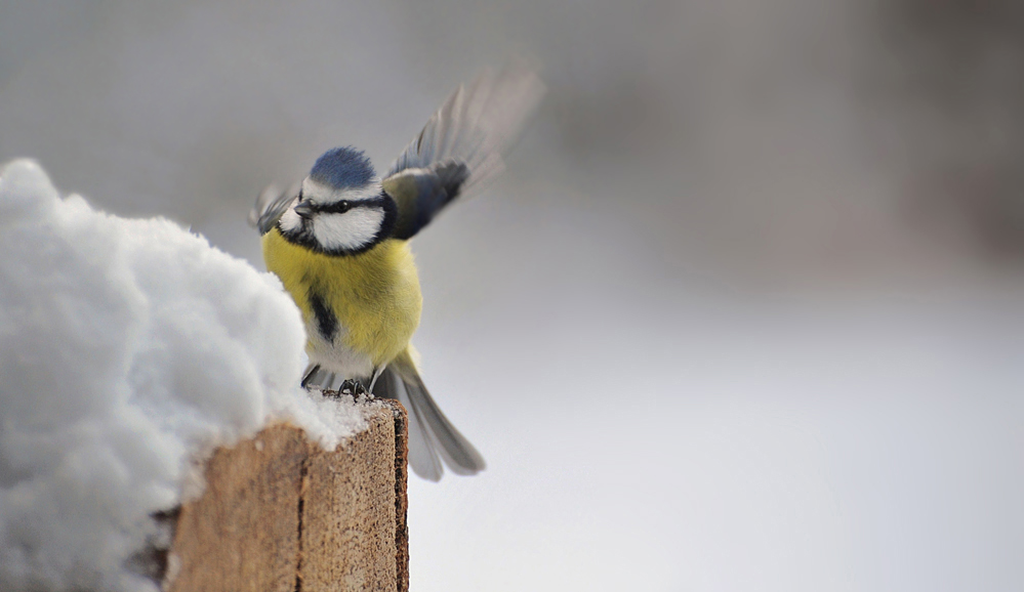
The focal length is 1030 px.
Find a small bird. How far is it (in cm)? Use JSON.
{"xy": [375, 253], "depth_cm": 27.8}
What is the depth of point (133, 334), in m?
0.16
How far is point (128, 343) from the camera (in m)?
0.16
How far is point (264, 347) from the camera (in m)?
0.17
